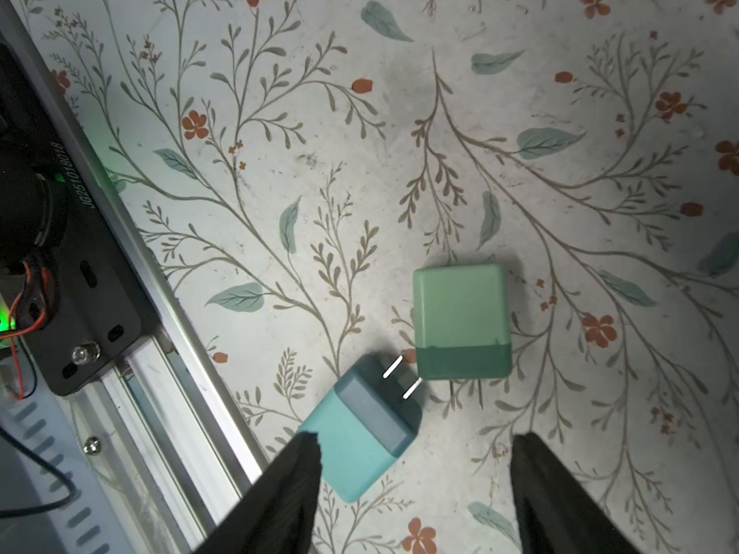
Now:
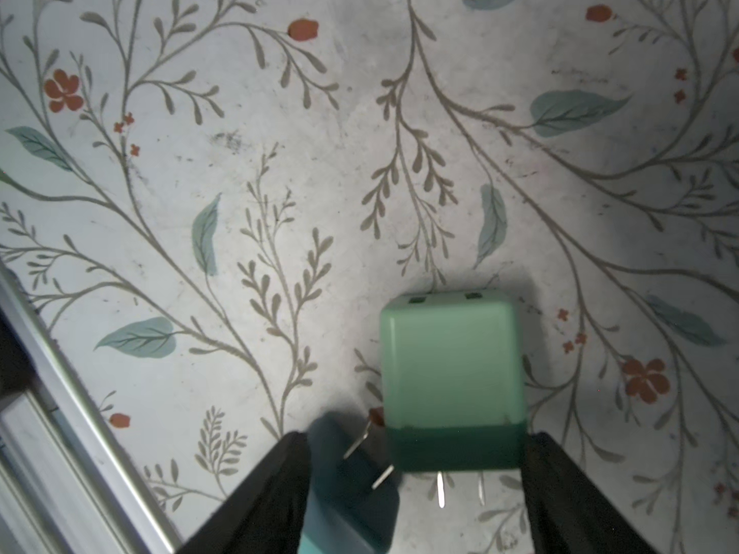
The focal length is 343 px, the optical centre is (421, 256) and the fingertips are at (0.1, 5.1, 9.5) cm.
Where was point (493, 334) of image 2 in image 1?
[489, 285]
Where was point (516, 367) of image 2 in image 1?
[504, 309]
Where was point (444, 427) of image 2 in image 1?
[455, 348]
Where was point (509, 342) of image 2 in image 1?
[499, 291]
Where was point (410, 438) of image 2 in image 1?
[433, 354]
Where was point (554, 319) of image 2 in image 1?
[534, 286]
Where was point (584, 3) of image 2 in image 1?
[553, 70]
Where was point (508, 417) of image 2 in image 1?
[497, 340]
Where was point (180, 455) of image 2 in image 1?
[263, 384]
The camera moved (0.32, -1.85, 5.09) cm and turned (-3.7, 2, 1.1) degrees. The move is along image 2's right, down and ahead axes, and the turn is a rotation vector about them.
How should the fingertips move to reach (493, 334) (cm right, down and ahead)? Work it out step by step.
In image 1: (489, 285)
Lens distortion: small
Without the rotation = (489, 285) rotated by (3.7, -2, -1.1) degrees = (477, 261)
Disparity in y = 261 - 334 = -73 px
Pixels from centre = 261 - 256 = 5 px
Depth = (focal length × move down - pixels from centre × move ahead) / disparity = (343 × (-1.85) - 5 × 5.09) / (-73) = (-634.55 - 25.45) / (-73) = -660 / (-73) = 9.0 cm
Right of the camera ≈ 1.9 cm
Down from the camera ≈ 1.9 cm
From the fingertips = (right, down, depth) - fingertips = (1.9, 1.9, 9.0) - (0.1, 5.1, 9.5) = (1.8, -3.2, -0.5) cm
Between the fingers? no
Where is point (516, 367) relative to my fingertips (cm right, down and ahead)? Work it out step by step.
In image 1: (504, 309)
Lens distortion: small
Without the rotation = (504, 309) rotated by (3.7, -2, -1.1) degrees = (492, 285)
Disparity in y = 285 - 367 = -82 px
Pixels from centre = 285 - 256 = 29 px
Depth = (focal length × move down - pixels from centre × move ahead) / disparity = (343 × (-1.85) - 29 × 5.09) / (-82) = (-634.55 - 147.61) / (-82) = -782.16 / (-82) = 9.5 cm
Right of the camera ≈ 2.7 cm
Down from the camera ≈ 2.9 cm
From the fingertips = (right, down, depth) - fingertips = (2.7, 2.9, 9.5) - (0.1, 5.1, 9.5) = (2.6, -2.2, 0.0) cm
Between the fingers? no
